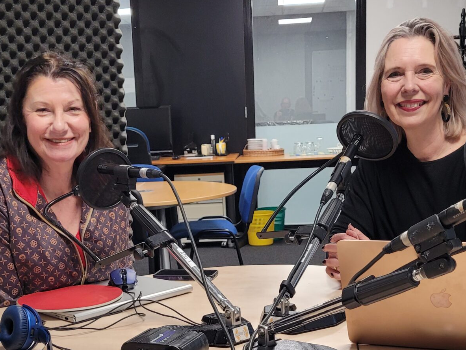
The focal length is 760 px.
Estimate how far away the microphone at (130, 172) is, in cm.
143.8
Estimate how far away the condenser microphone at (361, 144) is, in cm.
140.3
